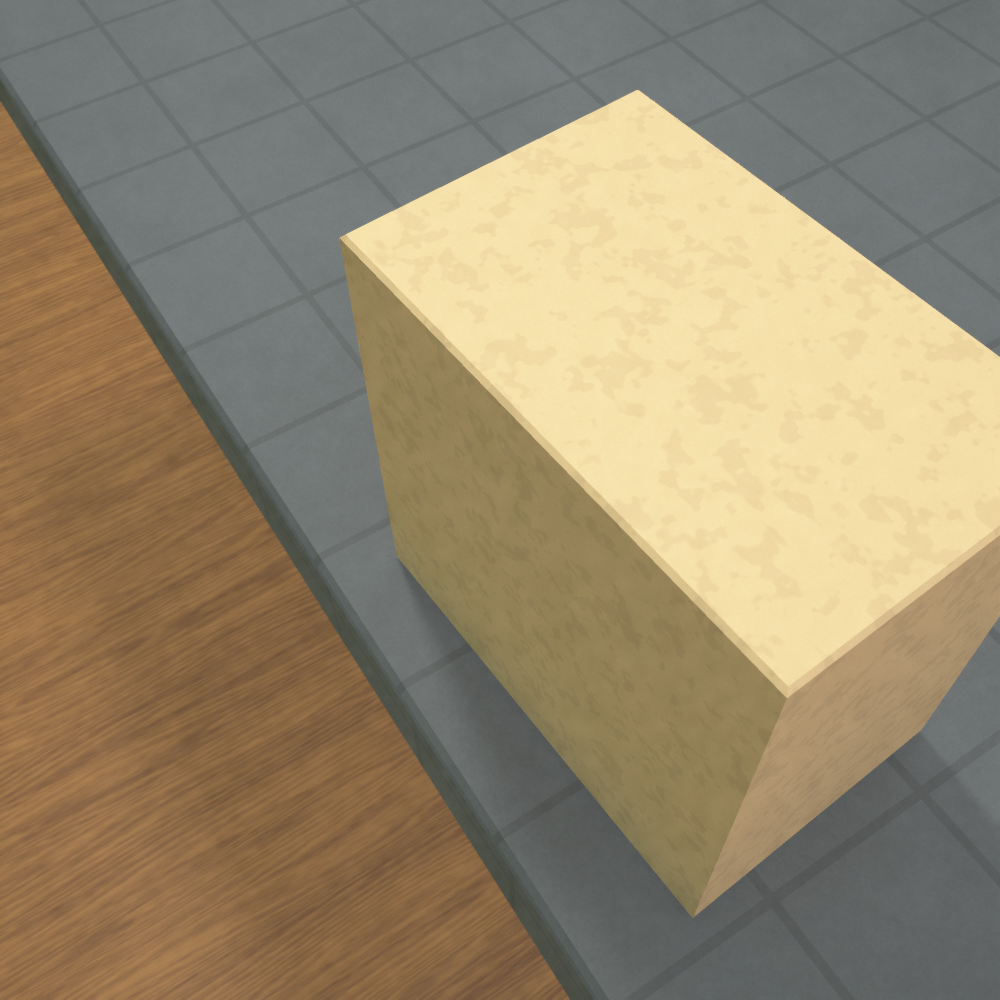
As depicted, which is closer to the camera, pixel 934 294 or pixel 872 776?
pixel 872 776

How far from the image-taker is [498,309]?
0.170m

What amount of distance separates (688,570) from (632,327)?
0.042 m

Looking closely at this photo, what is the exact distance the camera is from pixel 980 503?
14.8 cm

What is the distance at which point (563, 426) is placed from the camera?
157mm

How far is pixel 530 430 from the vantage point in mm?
157

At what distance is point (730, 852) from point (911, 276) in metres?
0.184

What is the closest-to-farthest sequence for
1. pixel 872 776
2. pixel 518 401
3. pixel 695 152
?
pixel 518 401
pixel 695 152
pixel 872 776

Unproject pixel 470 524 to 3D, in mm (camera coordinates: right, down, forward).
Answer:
(-5, 4, 200)

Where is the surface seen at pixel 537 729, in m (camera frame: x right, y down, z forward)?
(0.008, 0.047, 0.234)

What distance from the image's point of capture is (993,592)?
6.79 inches

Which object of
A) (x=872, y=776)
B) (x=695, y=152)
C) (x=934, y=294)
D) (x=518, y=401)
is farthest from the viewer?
(x=934, y=294)

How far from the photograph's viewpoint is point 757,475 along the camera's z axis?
0.151 metres

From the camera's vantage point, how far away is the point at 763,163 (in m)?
0.334

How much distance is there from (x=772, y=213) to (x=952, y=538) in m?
0.063

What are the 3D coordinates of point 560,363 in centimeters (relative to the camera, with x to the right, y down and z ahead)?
(0.9, -2.0, 16.3)

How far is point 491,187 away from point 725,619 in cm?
8.5

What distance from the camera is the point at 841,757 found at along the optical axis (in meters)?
0.190

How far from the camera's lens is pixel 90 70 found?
36.8cm

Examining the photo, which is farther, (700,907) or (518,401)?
(700,907)

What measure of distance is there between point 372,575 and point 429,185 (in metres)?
0.133

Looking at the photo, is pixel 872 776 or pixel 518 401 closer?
pixel 518 401

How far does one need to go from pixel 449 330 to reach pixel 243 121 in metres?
0.218
